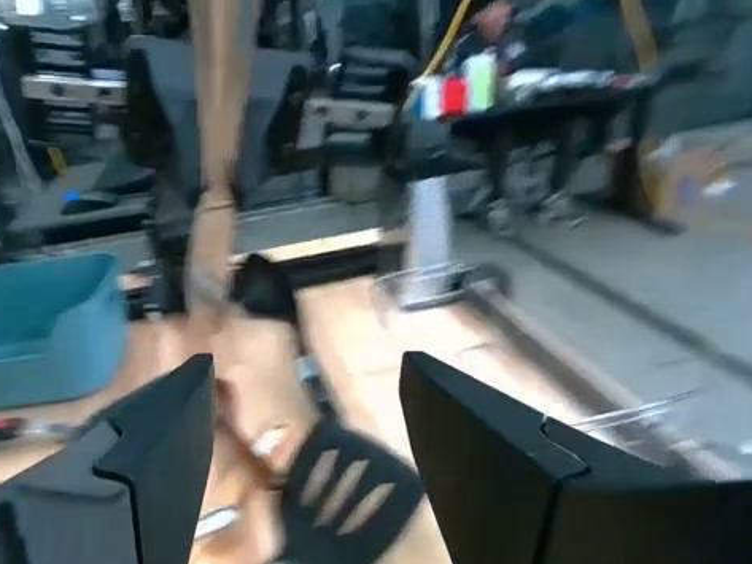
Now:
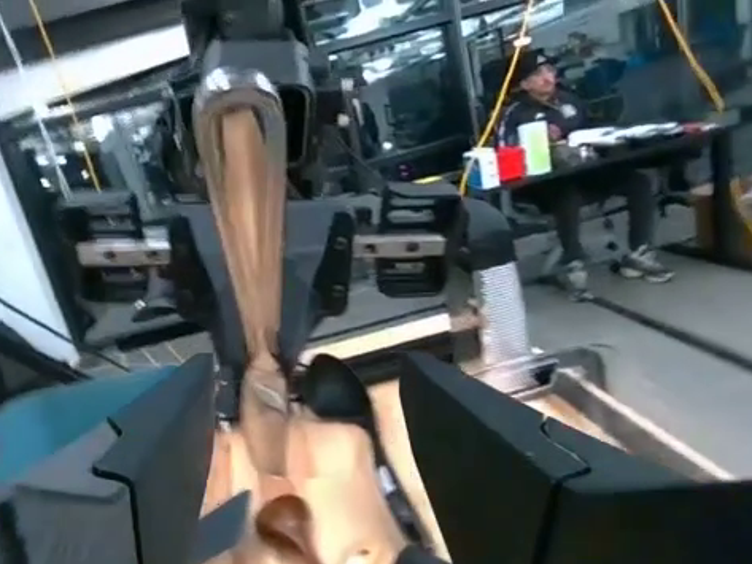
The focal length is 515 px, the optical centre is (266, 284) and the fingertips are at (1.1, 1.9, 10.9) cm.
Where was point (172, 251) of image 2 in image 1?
[125, 89]
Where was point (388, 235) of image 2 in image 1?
[340, 101]
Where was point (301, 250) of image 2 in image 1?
[260, 95]
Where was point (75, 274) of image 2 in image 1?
[14, 110]
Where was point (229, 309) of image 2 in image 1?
[188, 140]
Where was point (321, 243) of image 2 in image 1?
[278, 96]
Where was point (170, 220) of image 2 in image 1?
[124, 57]
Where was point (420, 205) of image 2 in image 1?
[373, 75]
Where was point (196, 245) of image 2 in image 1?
[152, 81]
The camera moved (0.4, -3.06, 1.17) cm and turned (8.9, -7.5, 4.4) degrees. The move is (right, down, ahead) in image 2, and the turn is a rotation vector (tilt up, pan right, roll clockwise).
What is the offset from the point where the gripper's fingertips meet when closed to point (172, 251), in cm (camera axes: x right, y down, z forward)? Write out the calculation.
In image 1: (125, 89)
Lens distortion: small
Without the rotation = (125, 89) rotated by (-8.9, 7.5, -4.4) degrees = (189, 188)
Shift in y = 188 - 251 = -63 px
Pixels from centre = 188 - 284 = -96 px
Depth = (focal length * move down - pixels from centre * move ahead) / shift = (515 * (-3.06) - (-96) * 1.17) / (-63) = (-1575.9 - (-112.32)) / (-63) = -1463.58 / (-63) = 23.2 cm
Right of the camera = (x - centre x) * depth / focal length = (172 - 266) * 23.2 / 515 = -4.2 cm
Down from the camera = (y - centre y) * depth / focal length = (251 - 284) * 23.2 / 515 = -1.5 cm
From the fingertips = (right, down, depth) - fingertips = (-4.2, -1.5, 23.2) - (1.1, 1.9, 10.9) = (-5.3, -3.4, 12.3) cm
Would closing now pinch that exact spot? no
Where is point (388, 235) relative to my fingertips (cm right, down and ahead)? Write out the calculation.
In image 1: (340, 101)
Lens distortion: small
Without the rotation = (340, 101) rotated by (-8.9, 7.5, -4.4) degrees = (395, 176)
Shift in y = 176 - 235 = -59 px
Pixels from centre = 176 - 284 = -108 px
Depth = (focal length * move down - pixels from centre * move ahead) / shift = (515 * (-3.06) - (-108) * 1.17) / (-59) = (-1575.9 - (-126.36)) / (-59) = -1449.54 / (-59) = 24.6 cm
Right of the camera = (x - centre x) * depth / focal length = (388 - 266) * 24.6 / 515 = 5.8 cm
Down from the camera = (y - centre y) * depth / focal length = (235 - 284) * 24.6 / 515 = -2.3 cm
From the fingertips = (right, down, depth) - fingertips = (5.8, -2.3, 24.6) - (1.1, 1.9, 10.9) = (4.7, -4.2, 13.7) cm
Would closing now pinch that exact spot? no
